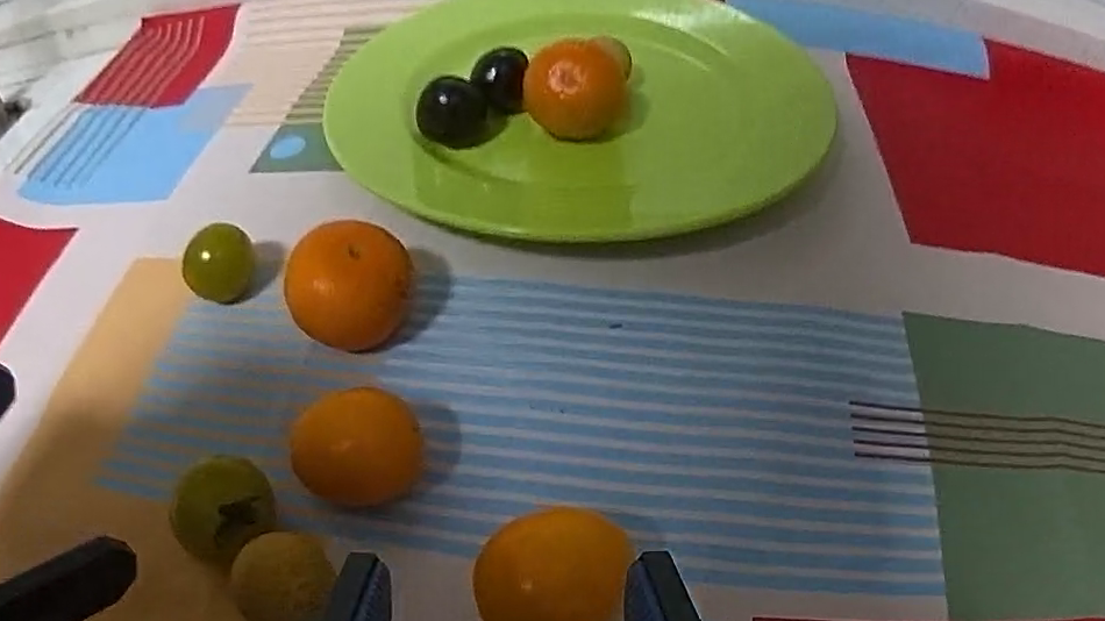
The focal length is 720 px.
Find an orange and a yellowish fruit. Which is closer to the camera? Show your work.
Orange: pixel (344, 275), depth ~ 20.2 cm
Yellowish fruit: pixel (279, 584), depth ~ 15.5 cm
Comparison: 15.5 < 20.2
Answer: yellowish fruit
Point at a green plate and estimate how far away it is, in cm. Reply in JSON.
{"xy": [732, 116], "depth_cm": 27.3}
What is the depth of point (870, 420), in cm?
19.2
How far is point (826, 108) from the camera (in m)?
0.257
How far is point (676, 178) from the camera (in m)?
0.252
